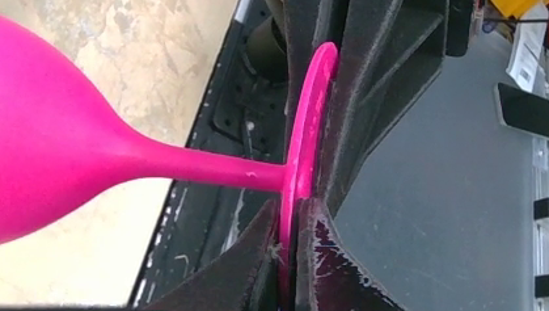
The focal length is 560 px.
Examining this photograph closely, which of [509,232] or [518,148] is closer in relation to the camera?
[509,232]

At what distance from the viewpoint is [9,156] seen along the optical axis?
14.6 centimetres

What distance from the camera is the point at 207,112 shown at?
0.544m

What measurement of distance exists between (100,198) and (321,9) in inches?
14.05

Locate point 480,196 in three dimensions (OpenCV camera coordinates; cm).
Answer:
(27.1, 5.3, 72.2)

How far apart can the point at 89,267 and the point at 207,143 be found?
0.489 ft

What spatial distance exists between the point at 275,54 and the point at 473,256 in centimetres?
35.7

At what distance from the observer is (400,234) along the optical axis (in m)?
0.627

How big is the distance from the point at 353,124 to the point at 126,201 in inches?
13.69

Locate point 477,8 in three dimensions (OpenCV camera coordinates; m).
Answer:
(0.072, -0.052, 0.190)

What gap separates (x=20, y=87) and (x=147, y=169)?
0.039 meters

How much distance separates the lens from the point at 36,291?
429 millimetres

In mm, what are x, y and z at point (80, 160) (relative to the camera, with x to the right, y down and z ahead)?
(-51, 1, 154)

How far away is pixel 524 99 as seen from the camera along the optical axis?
2.756ft

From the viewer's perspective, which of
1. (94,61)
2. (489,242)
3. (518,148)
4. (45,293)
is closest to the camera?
(45,293)

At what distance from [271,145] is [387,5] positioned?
423mm

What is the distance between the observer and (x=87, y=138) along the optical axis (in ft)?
0.509

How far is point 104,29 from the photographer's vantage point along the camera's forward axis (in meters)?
0.514

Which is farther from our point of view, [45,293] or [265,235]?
[45,293]

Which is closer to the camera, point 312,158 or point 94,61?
point 312,158

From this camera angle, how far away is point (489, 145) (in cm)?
76.6

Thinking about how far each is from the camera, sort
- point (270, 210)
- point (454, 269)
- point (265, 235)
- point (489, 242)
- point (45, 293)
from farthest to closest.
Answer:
point (489, 242), point (454, 269), point (45, 293), point (270, 210), point (265, 235)

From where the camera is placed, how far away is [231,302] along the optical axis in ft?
0.277
